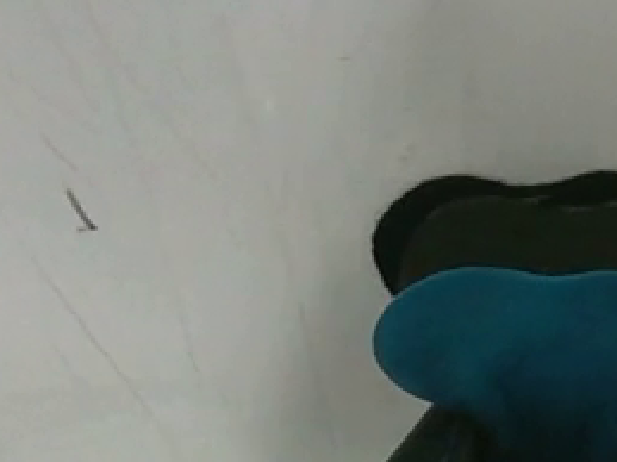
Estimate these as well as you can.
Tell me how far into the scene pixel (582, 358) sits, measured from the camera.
Estimated at 4.4 in.

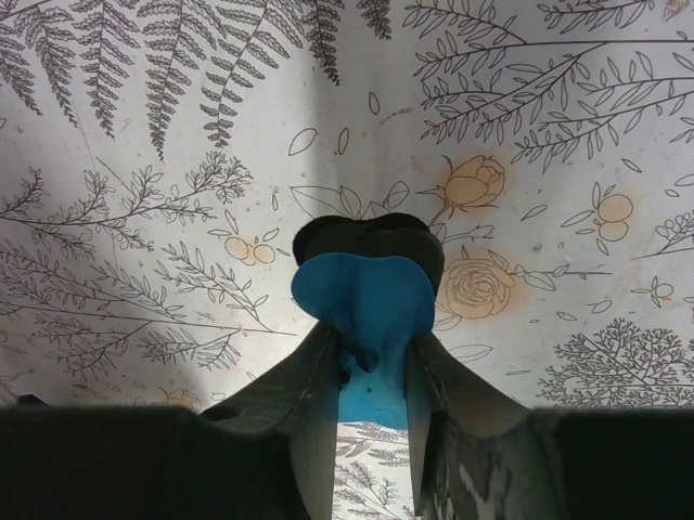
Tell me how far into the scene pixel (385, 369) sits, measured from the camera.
Estimated at 5.1 in.

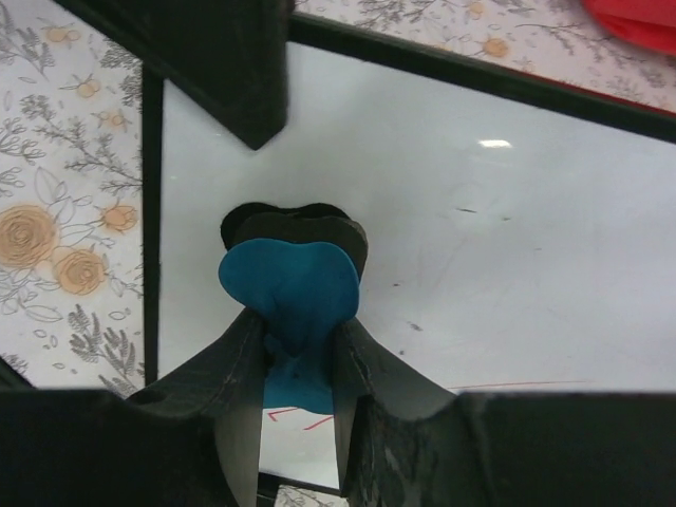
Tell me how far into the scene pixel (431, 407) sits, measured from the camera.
Estimated at 2.8 in.

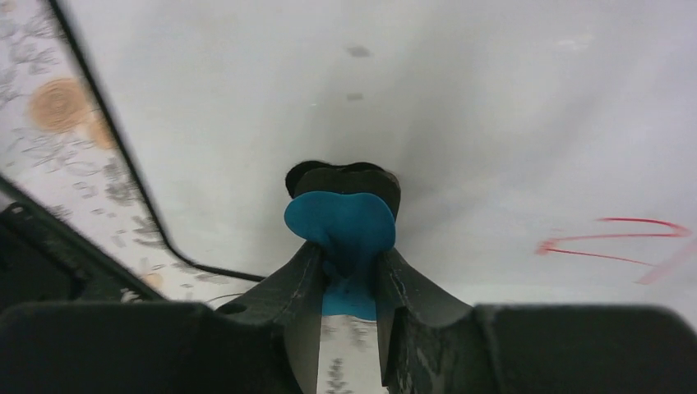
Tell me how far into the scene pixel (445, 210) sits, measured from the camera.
Estimated at 5.5 in.

